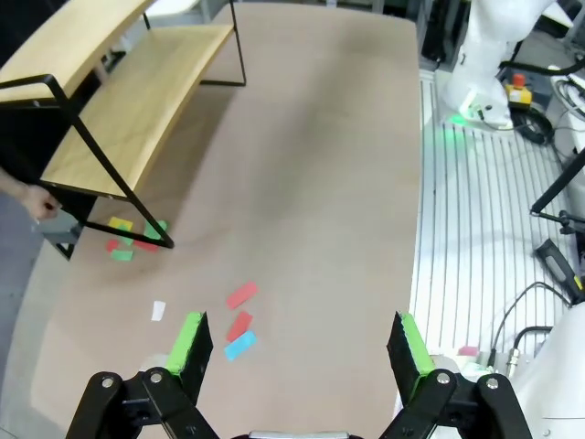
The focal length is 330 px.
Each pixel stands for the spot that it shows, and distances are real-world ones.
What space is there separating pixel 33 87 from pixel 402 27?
3.072 ft

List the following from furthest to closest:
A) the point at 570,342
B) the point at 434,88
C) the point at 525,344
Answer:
the point at 434,88 → the point at 525,344 → the point at 570,342

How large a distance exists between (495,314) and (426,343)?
0.174 metres

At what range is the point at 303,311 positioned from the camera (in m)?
0.479

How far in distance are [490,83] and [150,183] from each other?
0.873 meters

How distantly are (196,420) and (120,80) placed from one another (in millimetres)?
600

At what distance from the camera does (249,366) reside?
1.454 feet

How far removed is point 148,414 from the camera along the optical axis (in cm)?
8.7

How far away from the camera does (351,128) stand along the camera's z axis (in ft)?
2.082

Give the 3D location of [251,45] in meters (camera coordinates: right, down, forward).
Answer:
(-0.117, -0.470, 0.782)

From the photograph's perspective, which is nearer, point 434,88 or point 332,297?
point 332,297

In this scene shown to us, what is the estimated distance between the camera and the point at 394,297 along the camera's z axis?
48.5cm

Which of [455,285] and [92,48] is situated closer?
[92,48]

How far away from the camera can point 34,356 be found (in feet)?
4.135

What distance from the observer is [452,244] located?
67.3 centimetres

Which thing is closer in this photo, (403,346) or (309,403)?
(403,346)

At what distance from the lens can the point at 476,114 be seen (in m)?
0.804

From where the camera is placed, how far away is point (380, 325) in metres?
0.466

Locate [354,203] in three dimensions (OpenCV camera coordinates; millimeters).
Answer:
(99, -34, 559)

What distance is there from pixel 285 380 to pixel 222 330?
0.390 feet

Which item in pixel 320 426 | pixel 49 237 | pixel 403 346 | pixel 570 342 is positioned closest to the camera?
pixel 403 346

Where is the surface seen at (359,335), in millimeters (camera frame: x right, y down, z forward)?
(93, 163, 460)

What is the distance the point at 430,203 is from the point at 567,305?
43.6 cm
